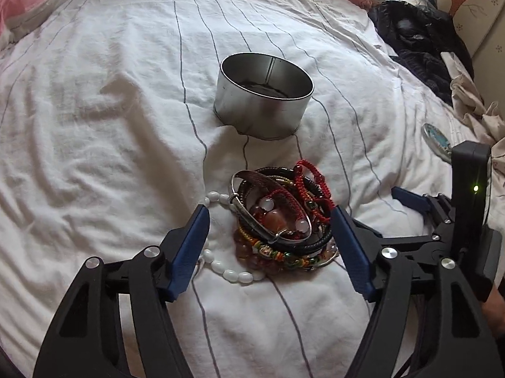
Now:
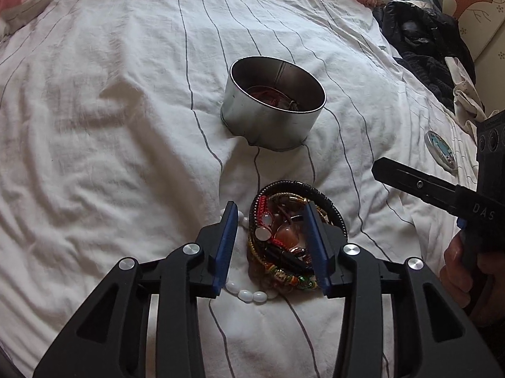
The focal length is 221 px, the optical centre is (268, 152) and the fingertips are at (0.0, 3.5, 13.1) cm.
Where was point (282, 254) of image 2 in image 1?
[270, 235]
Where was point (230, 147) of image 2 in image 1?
[217, 133]
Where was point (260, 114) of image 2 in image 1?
[249, 103]
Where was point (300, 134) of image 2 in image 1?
[290, 124]
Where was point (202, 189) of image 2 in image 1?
[186, 169]
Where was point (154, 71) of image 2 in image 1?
[149, 71]
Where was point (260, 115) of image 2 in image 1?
[249, 104]
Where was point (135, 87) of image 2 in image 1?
[131, 82]
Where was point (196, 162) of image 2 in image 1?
[182, 146]
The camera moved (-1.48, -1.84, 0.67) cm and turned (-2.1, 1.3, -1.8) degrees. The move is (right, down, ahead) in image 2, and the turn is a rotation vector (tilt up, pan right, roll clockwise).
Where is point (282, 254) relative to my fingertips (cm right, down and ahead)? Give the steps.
Match in image 1: (270, 235)
Lens distortion: too large to triangulate
Estimated depth ≈ 13.3 cm
Right of the camera ≈ 0.9 cm
Down from the camera ≈ 6.7 cm
Offset = (right, down, depth) − fingertips = (0.9, 6.7, 13.3) − (0.0, 3.5, 13.1) = (0.9, 3.2, 0.2) cm
If I closed now, would that point be between the fingertips? no
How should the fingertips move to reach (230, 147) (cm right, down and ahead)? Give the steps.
Match in image 1: (217, 133)
Lens distortion: small
With the camera's turn undone = (217, 133) rotated by (2.1, -1.3, 1.8) degrees = (212, 123)
Parallax in y = 123 − 147 = -24 px
Pixels from centre = 123 − 152 = -29 px
Depth = (focal length × move down − pixels from centre × move ahead) ÷ parallax = (221 × (-1.84) − (-29) × 0.67) ÷ (-24) = (-406.64 − (-19.43)) ÷ (-24) = -387.21 ÷ (-24) = 16.1 cm
Right of the camera = (x − centre x) × depth ÷ focal length = (230 − 268) × 16.1 ÷ 221 = -2.8 cm
Down from the camera = (y − centre y) × depth ÷ focal length = (147 − 152) × 16.1 ÷ 221 = -0.4 cm
Offset = (right, down, depth) − fingertips = (-2.8, -0.4, 16.1) − (0.0, 3.5, 13.1) = (-2.8, -3.9, 3.0) cm
If I closed now, would that point be between the fingertips? no
